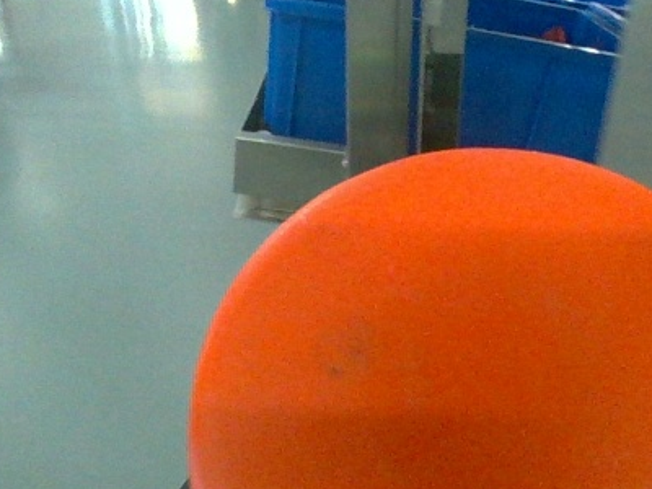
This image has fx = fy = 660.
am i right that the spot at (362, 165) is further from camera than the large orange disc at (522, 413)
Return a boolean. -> true
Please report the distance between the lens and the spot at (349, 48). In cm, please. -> I'd say 66.3 centimetres.
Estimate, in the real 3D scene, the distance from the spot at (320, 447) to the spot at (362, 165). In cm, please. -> 66.0 centimetres
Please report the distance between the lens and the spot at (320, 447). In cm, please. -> 6.6 centimetres.
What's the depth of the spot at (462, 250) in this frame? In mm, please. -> The depth is 72 millimetres.
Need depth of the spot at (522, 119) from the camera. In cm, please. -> Estimated at 79.4 centimetres.
